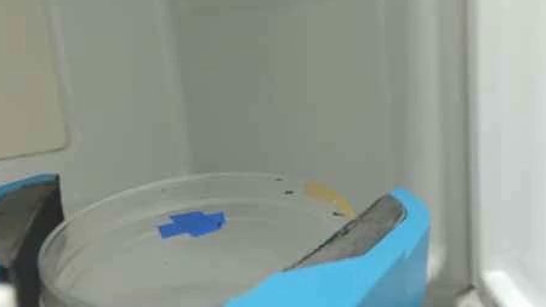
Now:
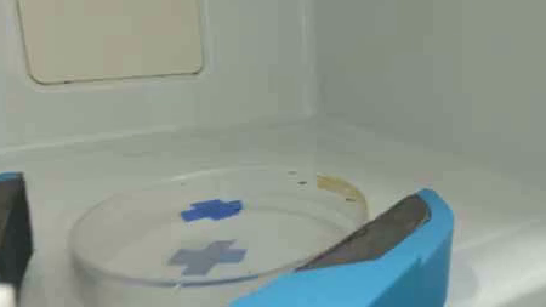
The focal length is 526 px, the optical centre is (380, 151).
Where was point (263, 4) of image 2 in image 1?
[128, 76]
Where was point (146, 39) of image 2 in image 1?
[4, 121]
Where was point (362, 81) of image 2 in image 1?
[230, 142]
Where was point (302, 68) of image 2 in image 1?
[174, 132]
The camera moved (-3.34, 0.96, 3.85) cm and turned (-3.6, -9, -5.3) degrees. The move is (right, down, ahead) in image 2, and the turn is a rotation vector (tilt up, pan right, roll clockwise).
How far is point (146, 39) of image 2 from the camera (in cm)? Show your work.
Same point in image 1: (4, 121)
Lens distortion: too large to triangulate
Depth ≈ 34.2 cm
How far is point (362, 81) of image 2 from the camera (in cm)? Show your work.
Same point in image 1: (230, 142)
Lens distortion: small
Without the rotation = (230, 142) rotated by (3.6, 9, 5.3) degrees = (319, 100)
Shift in x = 319 - 362 = -43 px
Pixels from centre = 319 - 380 = -61 px
Depth = (focal length * move right - pixels from centre * move ahead) / shift = (526 * (-3.34) - (-61) * 3.85) / (-43) = (-1756.84 - (-234.85)) / (-43) = -1521.99 / (-43) = 35.4 cm
